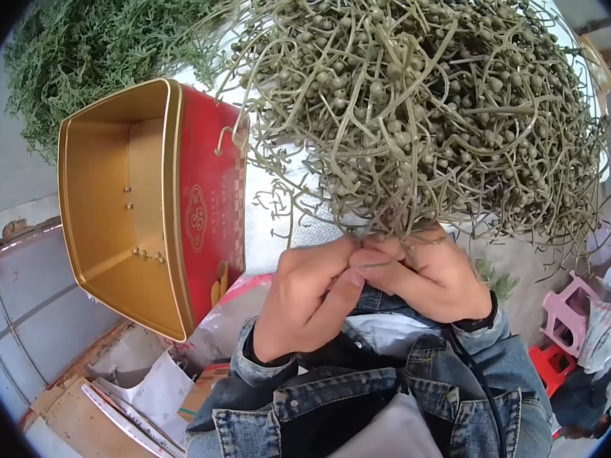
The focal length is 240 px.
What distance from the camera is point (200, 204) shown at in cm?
15.2

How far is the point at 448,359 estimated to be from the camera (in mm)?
218

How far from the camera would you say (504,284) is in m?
0.889

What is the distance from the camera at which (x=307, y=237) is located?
0.237m

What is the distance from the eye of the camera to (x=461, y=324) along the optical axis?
0.652 ft

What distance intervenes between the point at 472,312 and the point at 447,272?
0.058 m

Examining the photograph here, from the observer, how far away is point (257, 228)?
9.49 inches

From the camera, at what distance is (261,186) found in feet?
0.746

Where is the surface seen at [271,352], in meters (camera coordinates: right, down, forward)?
(-0.035, 0.123, 0.210)

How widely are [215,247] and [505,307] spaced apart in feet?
4.557

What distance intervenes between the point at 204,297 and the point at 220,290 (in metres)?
0.027

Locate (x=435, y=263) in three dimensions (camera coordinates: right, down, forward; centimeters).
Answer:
(8.8, 2.4, 14.2)

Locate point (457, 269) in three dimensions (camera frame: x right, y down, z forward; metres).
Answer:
(0.109, 0.030, 0.142)

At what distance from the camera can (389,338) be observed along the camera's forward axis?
13.14 inches

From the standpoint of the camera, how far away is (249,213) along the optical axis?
23.8 cm

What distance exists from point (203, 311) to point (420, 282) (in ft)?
0.544
